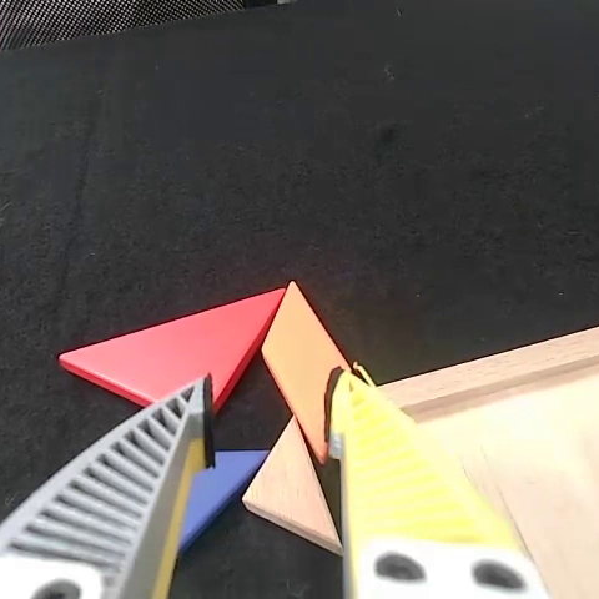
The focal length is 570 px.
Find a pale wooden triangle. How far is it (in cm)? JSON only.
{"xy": [292, 493], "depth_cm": 17.8}
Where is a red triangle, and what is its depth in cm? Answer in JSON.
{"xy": [186, 356], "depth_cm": 20.9}
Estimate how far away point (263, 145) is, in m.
0.297
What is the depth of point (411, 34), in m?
0.348
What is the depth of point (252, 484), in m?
0.181
